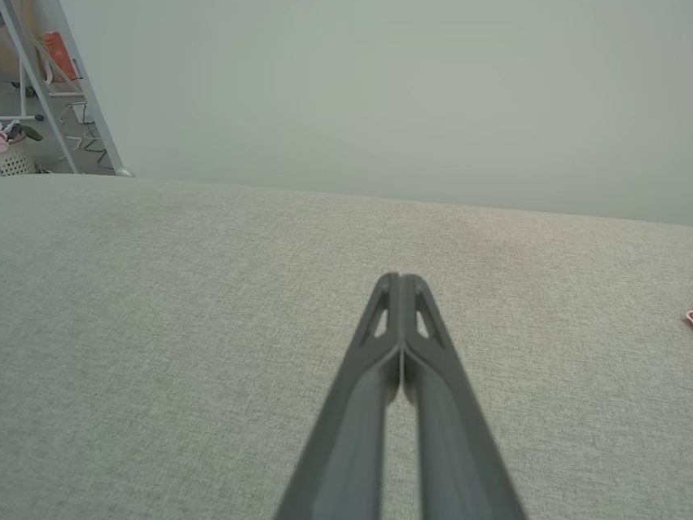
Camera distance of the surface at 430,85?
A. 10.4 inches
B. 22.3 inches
B. 22.3 inches
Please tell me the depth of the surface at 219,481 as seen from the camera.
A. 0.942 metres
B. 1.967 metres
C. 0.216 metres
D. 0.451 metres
C. 0.216 metres
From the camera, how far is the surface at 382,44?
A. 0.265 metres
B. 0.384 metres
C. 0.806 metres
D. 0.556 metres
D. 0.556 metres
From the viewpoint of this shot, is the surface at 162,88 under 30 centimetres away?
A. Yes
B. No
B. No
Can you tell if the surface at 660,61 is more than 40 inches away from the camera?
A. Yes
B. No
B. No
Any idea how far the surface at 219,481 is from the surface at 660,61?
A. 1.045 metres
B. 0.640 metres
B. 0.640 metres
